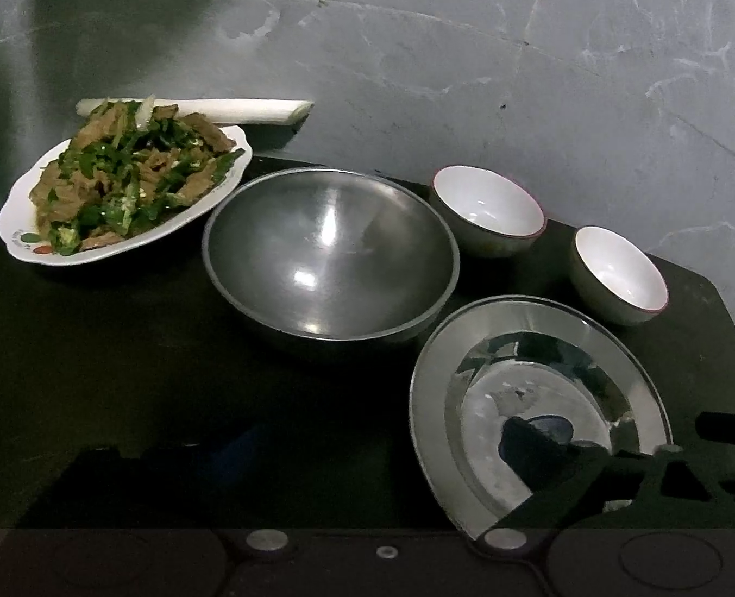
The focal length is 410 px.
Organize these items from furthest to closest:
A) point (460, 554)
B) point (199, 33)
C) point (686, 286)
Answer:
point (686, 286), point (199, 33), point (460, 554)

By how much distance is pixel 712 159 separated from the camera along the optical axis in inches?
10.09

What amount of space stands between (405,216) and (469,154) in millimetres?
126

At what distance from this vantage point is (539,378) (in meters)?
0.214

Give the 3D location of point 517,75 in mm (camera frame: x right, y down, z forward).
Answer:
(108, -166, 255)

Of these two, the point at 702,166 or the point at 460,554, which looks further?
the point at 702,166

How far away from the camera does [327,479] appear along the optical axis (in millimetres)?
167

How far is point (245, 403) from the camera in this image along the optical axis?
18.5 cm

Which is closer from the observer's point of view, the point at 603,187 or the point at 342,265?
the point at 342,265

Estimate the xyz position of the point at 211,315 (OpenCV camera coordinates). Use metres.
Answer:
(-0.086, 0.009, 0.215)

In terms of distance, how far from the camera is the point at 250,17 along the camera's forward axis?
0.243 m

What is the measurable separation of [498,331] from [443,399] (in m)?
0.055

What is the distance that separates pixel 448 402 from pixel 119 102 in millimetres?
281

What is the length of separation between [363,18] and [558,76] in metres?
0.147

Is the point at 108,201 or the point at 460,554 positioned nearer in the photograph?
the point at 460,554

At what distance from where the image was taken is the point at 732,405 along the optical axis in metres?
0.229

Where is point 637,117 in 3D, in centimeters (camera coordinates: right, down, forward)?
(21.3, -15.1, 25.3)

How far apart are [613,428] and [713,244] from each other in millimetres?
290

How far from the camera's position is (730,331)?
292 millimetres

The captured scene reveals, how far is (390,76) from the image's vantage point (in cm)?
27.3

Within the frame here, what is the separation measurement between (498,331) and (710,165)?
0.283m

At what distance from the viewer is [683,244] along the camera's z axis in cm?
32.9

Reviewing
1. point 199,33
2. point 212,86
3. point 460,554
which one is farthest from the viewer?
point 212,86
